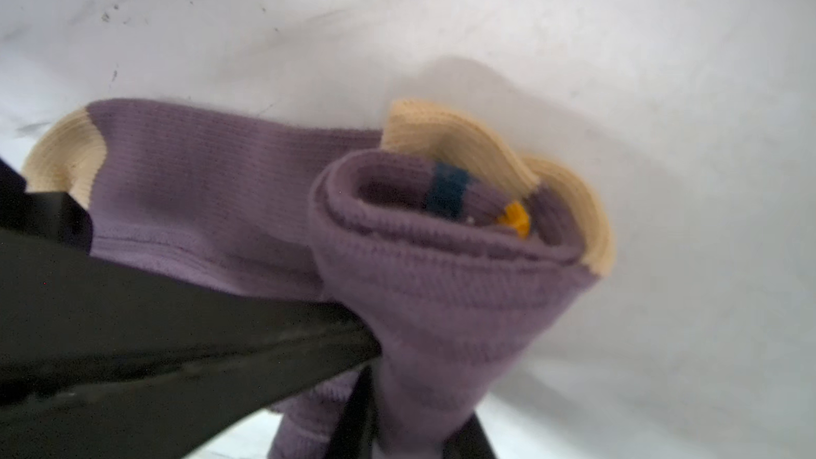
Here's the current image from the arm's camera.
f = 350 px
- how far left right up down to get on the fabric at column 236, row 204
A: 5 cm right, 4 cm down
B: 5 cm left, 4 cm up
C: 5 cm right, 4 cm up
D: 5 cm left, 4 cm down
- B
- How far back from the lens is the fabric at column 236, row 204?
A: 42 cm
B: 21 cm
C: 5 cm
D: 11 cm
- D
